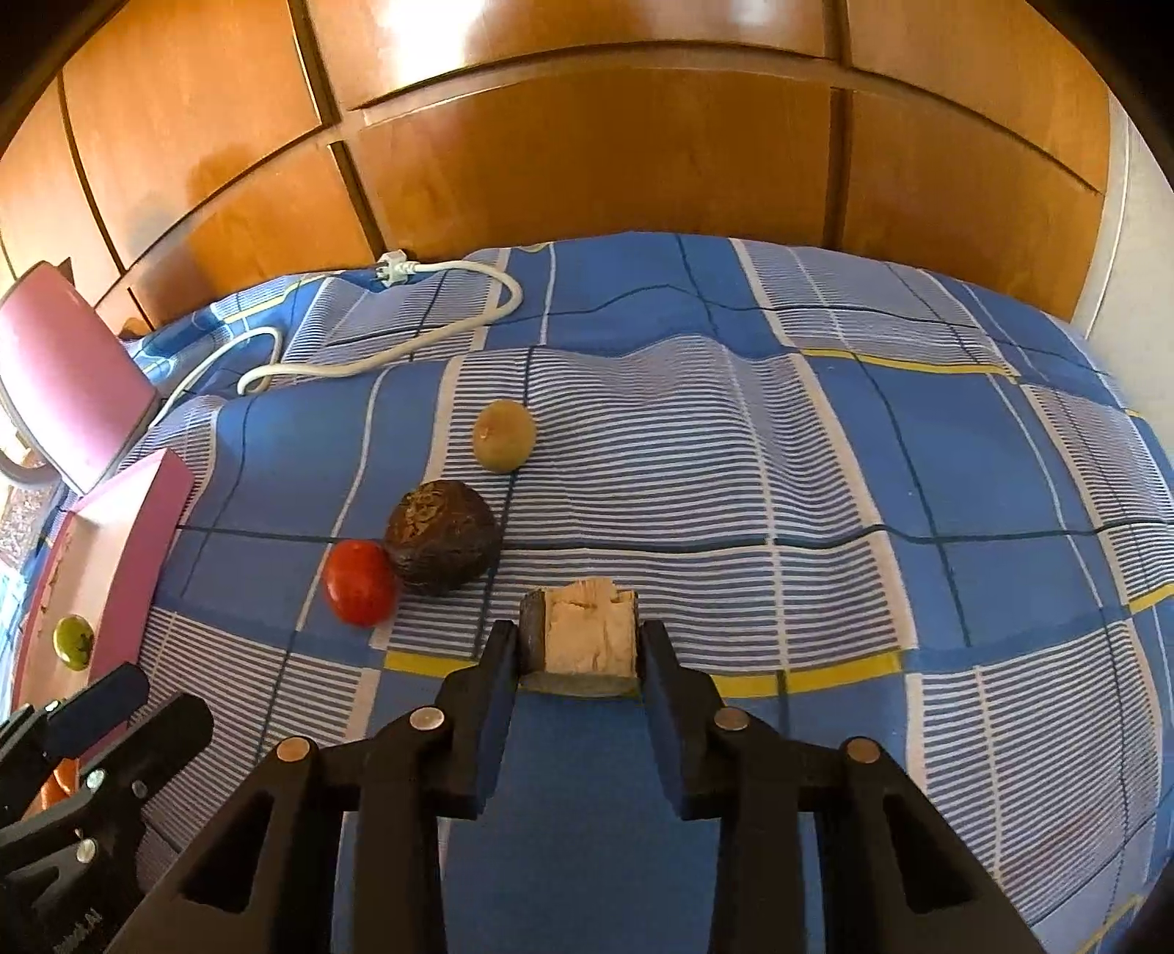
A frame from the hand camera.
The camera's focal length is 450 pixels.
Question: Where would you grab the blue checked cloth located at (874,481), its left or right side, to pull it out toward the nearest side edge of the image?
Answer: right

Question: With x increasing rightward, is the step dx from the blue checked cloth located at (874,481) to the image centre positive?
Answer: no

